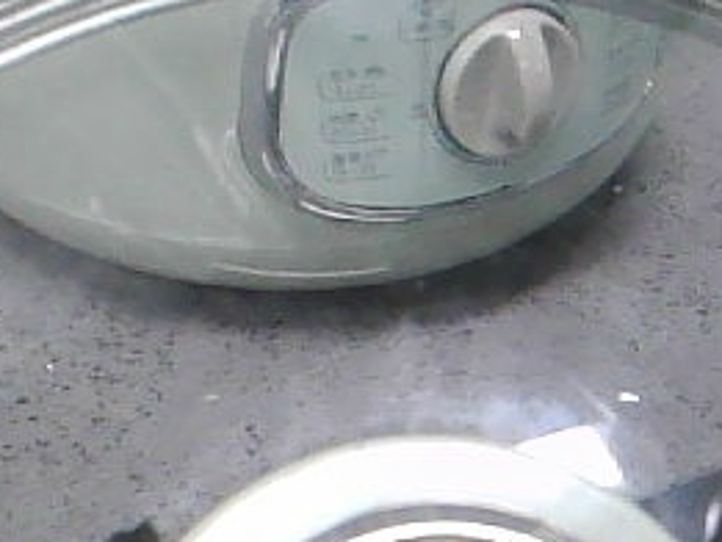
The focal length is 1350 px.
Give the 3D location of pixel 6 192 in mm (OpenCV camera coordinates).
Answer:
(-96, -21, 381)

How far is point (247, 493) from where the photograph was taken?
0.412 ft

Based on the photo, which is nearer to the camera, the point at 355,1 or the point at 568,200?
the point at 355,1

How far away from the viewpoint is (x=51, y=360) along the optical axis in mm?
383

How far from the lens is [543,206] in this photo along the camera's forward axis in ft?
1.252

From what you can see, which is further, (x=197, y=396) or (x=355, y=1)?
(x=197, y=396)

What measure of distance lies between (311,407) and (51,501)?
71 millimetres

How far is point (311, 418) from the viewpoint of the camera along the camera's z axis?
0.367 metres

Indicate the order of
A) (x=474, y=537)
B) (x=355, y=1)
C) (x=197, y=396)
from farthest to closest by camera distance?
1. (x=197, y=396)
2. (x=355, y=1)
3. (x=474, y=537)

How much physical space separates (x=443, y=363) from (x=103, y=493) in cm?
10.0

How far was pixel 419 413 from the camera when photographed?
0.369 m

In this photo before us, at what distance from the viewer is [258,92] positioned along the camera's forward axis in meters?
0.330

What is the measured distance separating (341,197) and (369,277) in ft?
0.134

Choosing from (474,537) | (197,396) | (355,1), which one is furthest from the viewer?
(197,396)

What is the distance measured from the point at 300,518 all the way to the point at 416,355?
10.42 inches

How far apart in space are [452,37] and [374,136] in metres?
0.032

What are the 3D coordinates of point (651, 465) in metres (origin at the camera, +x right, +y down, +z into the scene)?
(0.077, 0.052, 0.356)

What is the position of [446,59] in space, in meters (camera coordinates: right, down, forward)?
(0.021, -0.050, 0.325)

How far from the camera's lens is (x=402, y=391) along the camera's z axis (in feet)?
1.231

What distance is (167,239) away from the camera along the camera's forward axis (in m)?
0.365

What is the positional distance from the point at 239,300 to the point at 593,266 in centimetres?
10.9

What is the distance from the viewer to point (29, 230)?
42.5 centimetres

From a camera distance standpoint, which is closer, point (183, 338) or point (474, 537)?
point (474, 537)
